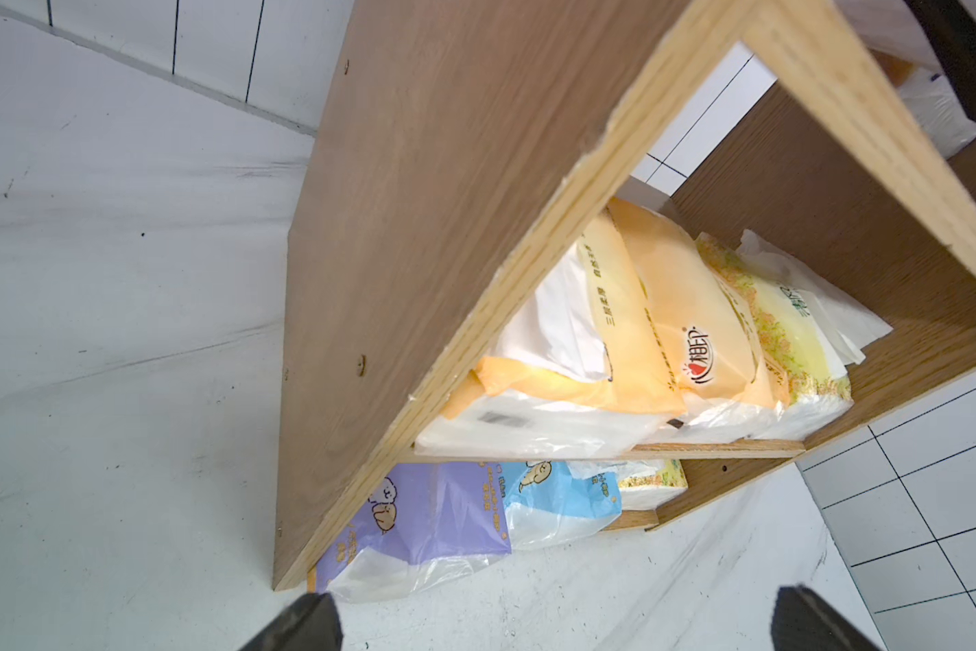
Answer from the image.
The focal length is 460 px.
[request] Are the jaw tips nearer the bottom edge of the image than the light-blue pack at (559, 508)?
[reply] yes
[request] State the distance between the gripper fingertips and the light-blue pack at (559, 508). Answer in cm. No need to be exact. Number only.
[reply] 22
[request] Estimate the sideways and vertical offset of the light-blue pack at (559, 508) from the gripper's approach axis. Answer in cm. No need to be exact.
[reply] right 2, then down 15
